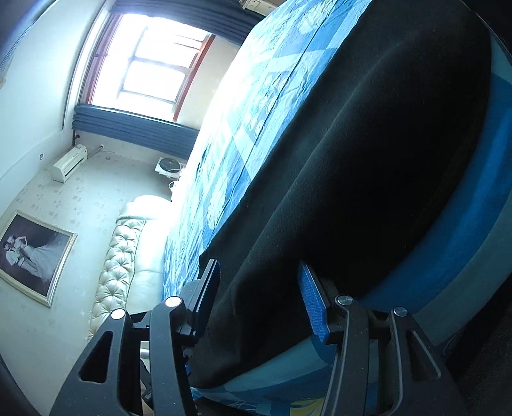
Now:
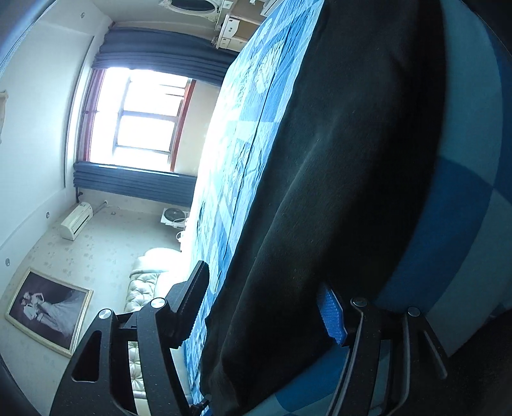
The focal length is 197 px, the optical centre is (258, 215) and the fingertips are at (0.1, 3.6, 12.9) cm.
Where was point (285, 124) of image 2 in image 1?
[345, 42]
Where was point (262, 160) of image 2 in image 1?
[308, 78]
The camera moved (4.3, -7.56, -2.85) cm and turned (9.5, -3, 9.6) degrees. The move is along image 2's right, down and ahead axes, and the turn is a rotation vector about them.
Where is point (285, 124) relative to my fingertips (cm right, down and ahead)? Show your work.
Same point in image 1: (345, 42)
Lens distortion: too large to triangulate
Depth ≈ 16.8 cm
Right of the camera ≈ 2.5 cm
Down from the camera ≈ -8.4 cm
From the fingertips = (right, down, depth) - fingertips = (2.5, -8.4, 16.8) - (0.1, 3.6, 12.9) = (2.4, -12.0, 3.9) cm
Between the fingers? no
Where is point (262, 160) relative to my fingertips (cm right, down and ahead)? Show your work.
Same point in image 1: (308, 78)
Lens distortion: too large to triangulate
Depth ≈ 25.0 cm
Right of the camera ≈ 0.4 cm
Down from the camera ≈ -7.1 cm
From the fingertips = (right, down, depth) - fingertips = (0.4, -7.1, 25.0) - (0.1, 3.6, 12.9) = (0.3, -10.7, 12.1) cm
Between the fingers? no
